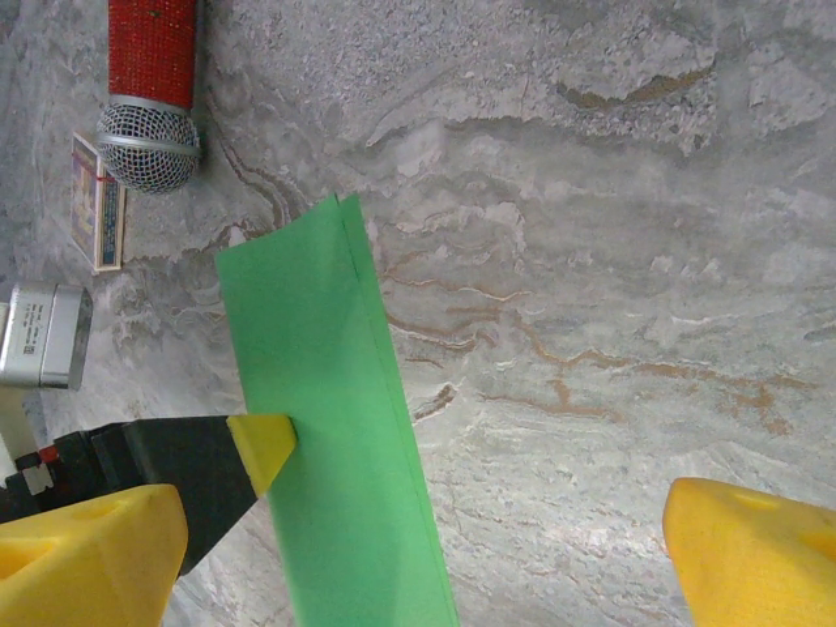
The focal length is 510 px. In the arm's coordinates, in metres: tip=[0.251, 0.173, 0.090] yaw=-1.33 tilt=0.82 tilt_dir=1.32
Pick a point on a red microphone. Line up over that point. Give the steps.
Red microphone: pixel (152, 79)
Where the gripper would land: (603, 416)
Gap right in the image ≈ -0.209 m
Gap up in the image ≈ 0.140 m
Image right, in the arm's axes = (cos(yaw), sin(yaw)) = (cos(-1.33), sin(-1.33)) = (0.238, -0.971)
Image up, in the arm's axes = (-sin(yaw), cos(yaw)) = (0.971, 0.238)
Move = gap right × image right + gap up × image up = -0.209 × (0.238, -0.971) + 0.140 × (0.971, 0.238) = (0.086, 0.236) m
Target = tip + move = (0.251, 0.173) + (0.086, 0.236) = (0.337, 0.409) m
Distance to move = √(0.086² + 0.236²) = 0.251 m
Lined up before moving (within 0.02 m)? 0.251 ≥ 0.02, so no
